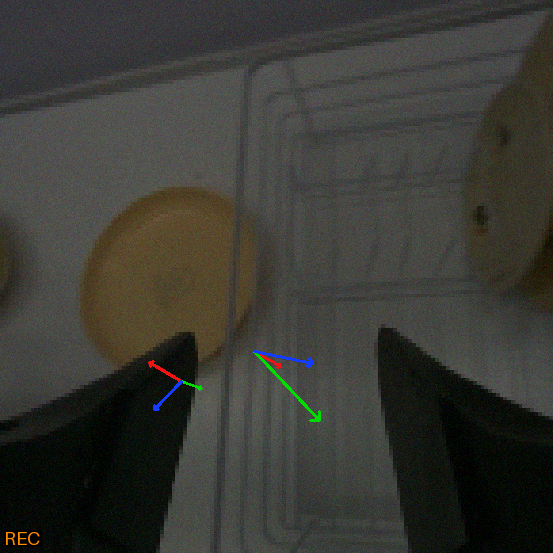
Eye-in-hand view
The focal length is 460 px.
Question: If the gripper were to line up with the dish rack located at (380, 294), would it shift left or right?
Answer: The dish rack located at (380, 294) lies to the gripper's right.

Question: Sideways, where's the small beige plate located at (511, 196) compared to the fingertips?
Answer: To be in line with the small beige plate located at (511, 196), the fingertips should slide 15.2 cm to the right.

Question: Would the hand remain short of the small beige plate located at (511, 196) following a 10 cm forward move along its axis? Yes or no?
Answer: yes

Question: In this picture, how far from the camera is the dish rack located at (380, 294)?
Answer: The camera is separated from the dish rack located at (380, 294) by 41.3 cm.

